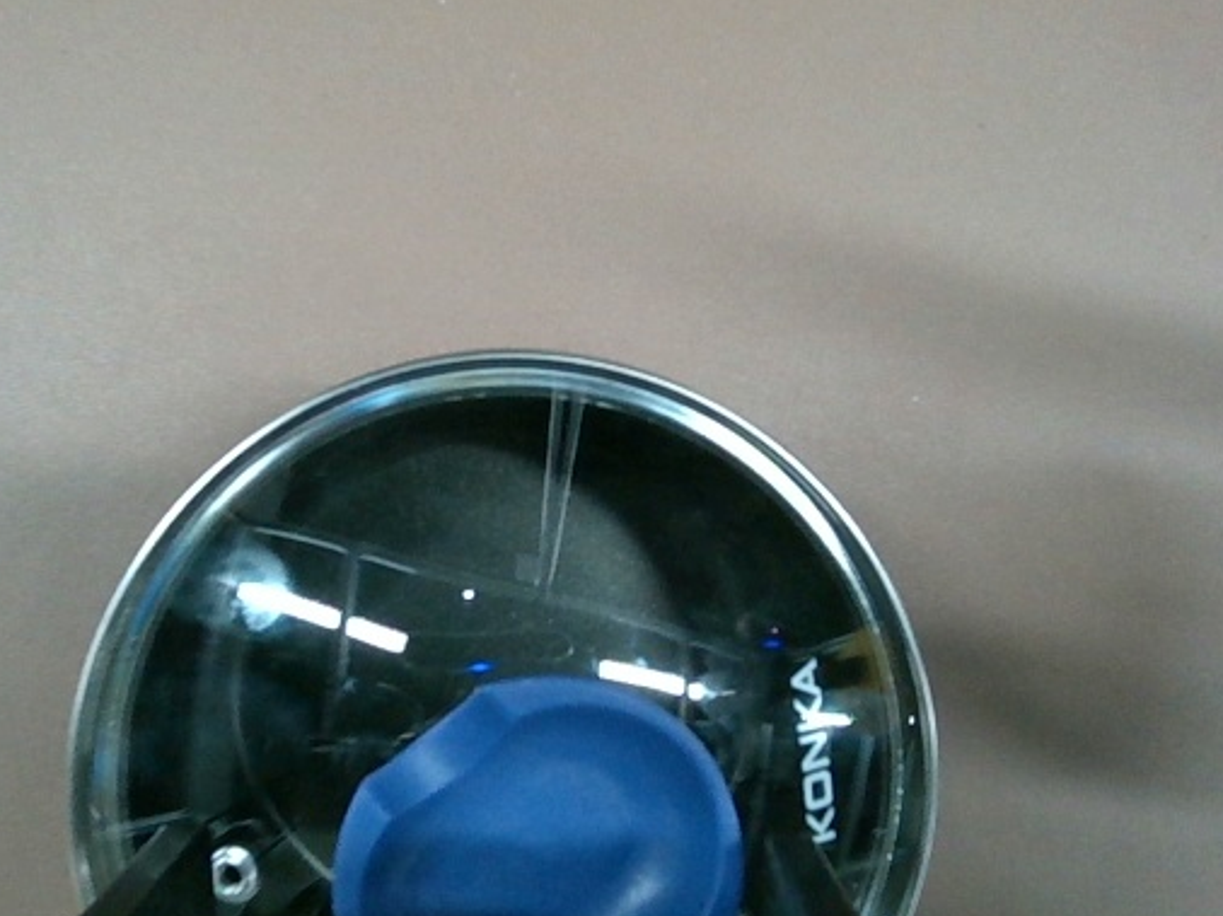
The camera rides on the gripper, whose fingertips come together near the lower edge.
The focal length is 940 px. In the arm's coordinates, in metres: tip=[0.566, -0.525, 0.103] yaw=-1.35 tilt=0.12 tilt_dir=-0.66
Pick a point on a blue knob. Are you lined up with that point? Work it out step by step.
Blue knob: at (537, 861)
Where the gripper would land: (490, 886)
Gap right in the image ≈ 0.006 m
Gap up in the image ≈ 0.014 m
Image right, in the arm's axes = (cos(yaw), sin(yaw)) = (cos(-1.35), sin(-1.35)) = (0.219, -0.976)
Image up, in the arm's axes = (-sin(yaw), cos(yaw)) = (0.976, 0.219)
Move = gap right × image right + gap up × image up = 0.006 × (0.219, -0.976) + 0.014 × (0.976, 0.219) = (0.015, -0.003) m
New position = tip + move = (0.566, -0.525) + (0.015, -0.003) = (0.581, -0.528) m
Length of the move = √(0.015² + (-0.003)²) = 0.015 m
Lined up (within 0.02 m)? 0.015 < 0.02, so yes
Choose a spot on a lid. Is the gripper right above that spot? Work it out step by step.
Lid: at (474, 520)
Where the gripper would land: (490, 886)
Gap right in the image ≈ -0.001 m
Gap up in the image ≈ 0.065 m
Image right, in the arm's axes = (cos(yaw), sin(yaw)) = (cos(-1.35), sin(-1.35)) = (0.219, -0.976)
Image up, in the arm's axes = (-sin(yaw), cos(yaw)) = (0.976, 0.219)
Move = gap right × image right + gap up × image up = -0.001 × (0.219, -0.976) + 0.065 × (0.976, 0.219) = (0.063, 0.015) m
New position = tip + move = (0.566, -0.525) + (0.063, 0.015) = (0.629, -0.510) m
Length of the move = √(0.063² + 0.015²) = 0.065 m
Lined up (within 0.02 m)? 0.065 ≥ 0.02, so no
